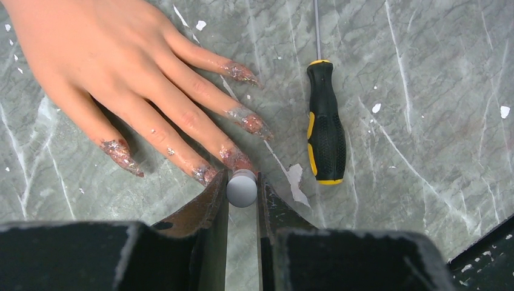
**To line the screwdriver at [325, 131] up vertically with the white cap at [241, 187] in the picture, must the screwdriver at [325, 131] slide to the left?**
yes

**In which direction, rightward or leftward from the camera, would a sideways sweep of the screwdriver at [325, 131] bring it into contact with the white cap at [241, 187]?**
leftward

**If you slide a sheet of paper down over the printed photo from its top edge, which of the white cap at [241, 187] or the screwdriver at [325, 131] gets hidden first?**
the screwdriver

